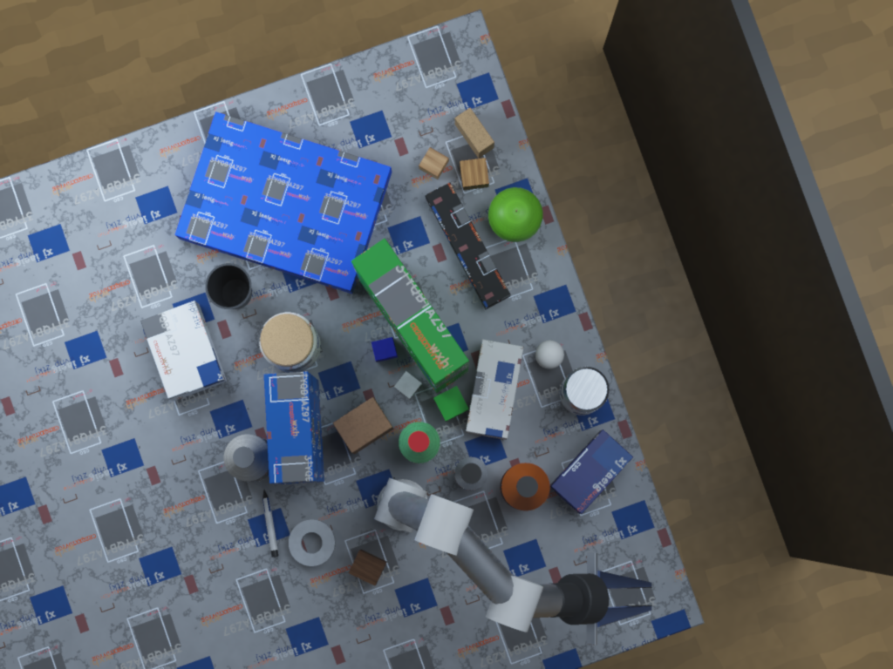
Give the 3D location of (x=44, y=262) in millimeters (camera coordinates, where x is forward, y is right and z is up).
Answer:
(3122, -606, 108)

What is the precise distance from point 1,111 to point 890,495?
192.7 centimetres

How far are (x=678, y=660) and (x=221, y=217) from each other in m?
1.30

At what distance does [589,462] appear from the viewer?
9.906ft

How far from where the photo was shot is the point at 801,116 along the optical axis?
3865mm

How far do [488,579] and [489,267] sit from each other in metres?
0.59

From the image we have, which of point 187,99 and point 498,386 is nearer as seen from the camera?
point 498,386

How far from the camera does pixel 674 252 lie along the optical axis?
3.85m

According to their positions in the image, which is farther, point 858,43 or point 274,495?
point 858,43

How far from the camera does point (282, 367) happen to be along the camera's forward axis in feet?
9.85

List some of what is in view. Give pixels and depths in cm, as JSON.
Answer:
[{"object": "can", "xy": [584, 390], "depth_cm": 298.2}, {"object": "cube", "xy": [433, 163], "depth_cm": 309.8}]

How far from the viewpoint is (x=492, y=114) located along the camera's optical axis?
123.50 inches

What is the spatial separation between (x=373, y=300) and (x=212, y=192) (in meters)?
0.29

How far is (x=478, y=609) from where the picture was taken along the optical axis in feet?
10.11

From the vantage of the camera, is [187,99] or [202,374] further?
[187,99]

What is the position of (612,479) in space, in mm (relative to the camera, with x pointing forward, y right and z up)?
(3018, 242, -211)

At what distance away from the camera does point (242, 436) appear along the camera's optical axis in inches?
117.23

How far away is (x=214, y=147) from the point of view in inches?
121.33
